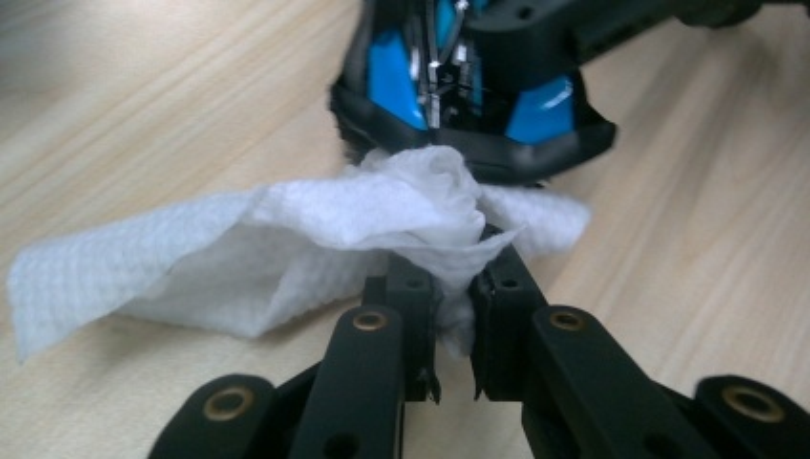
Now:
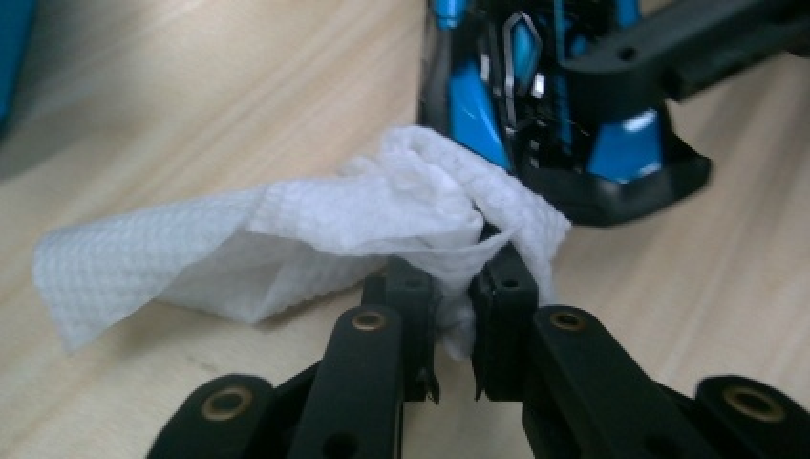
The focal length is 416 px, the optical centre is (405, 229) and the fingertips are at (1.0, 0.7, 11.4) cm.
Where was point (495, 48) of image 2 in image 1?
[418, 17]
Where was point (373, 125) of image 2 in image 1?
[306, 98]
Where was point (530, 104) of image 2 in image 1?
[449, 71]
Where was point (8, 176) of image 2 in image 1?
out of view
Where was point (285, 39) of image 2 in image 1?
[220, 12]
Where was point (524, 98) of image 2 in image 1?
[444, 66]
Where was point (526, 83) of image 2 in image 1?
[446, 52]
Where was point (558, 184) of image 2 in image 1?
[472, 146]
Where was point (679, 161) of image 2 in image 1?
[587, 125]
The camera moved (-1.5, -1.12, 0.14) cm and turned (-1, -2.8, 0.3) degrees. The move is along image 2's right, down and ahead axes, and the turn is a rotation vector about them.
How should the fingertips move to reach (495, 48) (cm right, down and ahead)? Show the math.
Same point in image 1: (418, 17)
Lens distortion: small
Without the rotation = (418, 17) rotated by (1, 2.8, -0.3) degrees = (437, 7)
Shift in x = 437 - 495 = -58 px
Pixels from centre = 437 - 405 = 32 px
Depth = (focal length × move right - pixels from centre × move ahead) / shift = (416 × (-1.5) - 32 × 0.14) / (-58) = (-624 - 4.48) / (-58) = -628.48 / (-58) = 10.8 cm
Right of the camera = (x - centre x) × depth / focal length = (495 - 405) × 10.8 / 416 = 2.3 cm
Down from the camera = (y - centre y) × depth / focal length = (48 - 229) × 10.8 / 416 = -4.7 cm
Offset = (right, down, depth) - fingertips = (2.3, -4.7, 10.8) - (1.0, 0.7, 11.4) = (1.3, -5.4, -0.6) cm
Is that point where the fingertips would close? no
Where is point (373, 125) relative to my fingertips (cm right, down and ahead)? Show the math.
Same point in image 1: (306, 98)
Lens distortion: small
Without the rotation = (306, 98) rotated by (1, 2.8, -0.3) degrees = (326, 92)
Shift in x = 326 - 373 = -47 px
Pixels from centre = 326 - 405 = -79 px
Depth = (focal length × move right - pixels from centre × move ahead) / shift = (416 × (-1.5) - (-79) × 0.14) / (-47) = (-624 - (-11.06)) / (-47) = -612.94 / (-47) = 13.0 cm
Right of the camera = (x - centre x) × depth / focal length = (373 - 405) × 13.0 / 416 = -1.0 cm
Down from the camera = (y - centre y) × depth / focal length = (125 - 229) × 13.0 / 416 = -3.2 cm
Offset = (right, down, depth) - fingertips = (-1.0, -3.2, 13.0) - (1.0, 0.7, 11.4) = (-2.0, -3.9, 1.6) cm
Is that point where the fingertips would close? no
